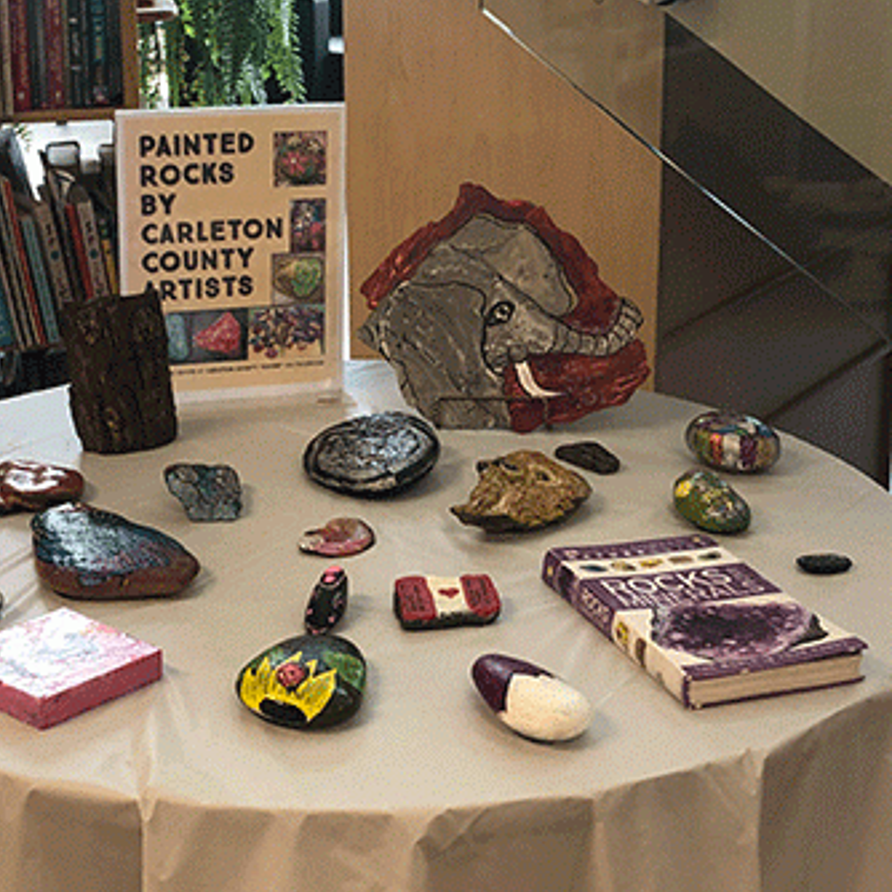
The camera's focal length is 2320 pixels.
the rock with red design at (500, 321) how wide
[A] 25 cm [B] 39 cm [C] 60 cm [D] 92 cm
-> A
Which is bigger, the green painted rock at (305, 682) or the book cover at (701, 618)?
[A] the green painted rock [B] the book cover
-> B
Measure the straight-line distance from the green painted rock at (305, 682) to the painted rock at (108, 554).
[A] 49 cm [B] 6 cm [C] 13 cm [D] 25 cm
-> D
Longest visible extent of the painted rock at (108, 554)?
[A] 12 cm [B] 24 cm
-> A
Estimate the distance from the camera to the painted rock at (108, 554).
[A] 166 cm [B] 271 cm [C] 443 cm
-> A
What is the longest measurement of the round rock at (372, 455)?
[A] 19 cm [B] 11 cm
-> B
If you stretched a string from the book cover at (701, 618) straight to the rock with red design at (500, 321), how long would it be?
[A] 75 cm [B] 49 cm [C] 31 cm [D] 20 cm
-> B
